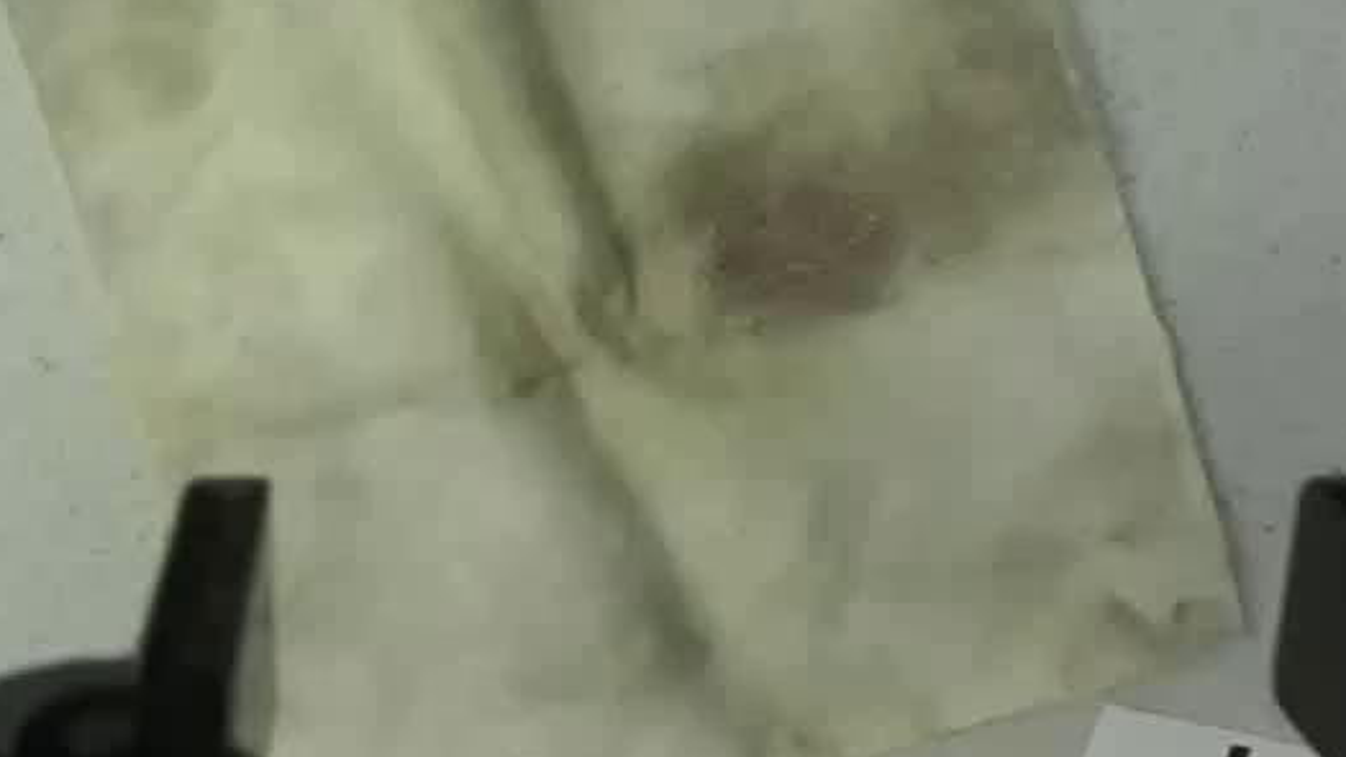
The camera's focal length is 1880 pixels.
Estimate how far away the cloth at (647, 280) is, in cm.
50.4
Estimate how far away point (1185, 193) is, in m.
0.50
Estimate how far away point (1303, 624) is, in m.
0.16
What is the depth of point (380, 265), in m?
0.51
